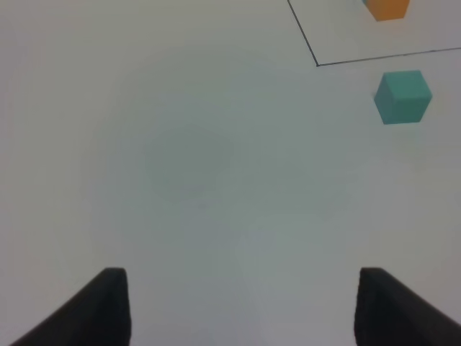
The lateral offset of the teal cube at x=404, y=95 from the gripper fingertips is 6.9 inches to the right.
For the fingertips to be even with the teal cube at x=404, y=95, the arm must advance 13.9 inches.
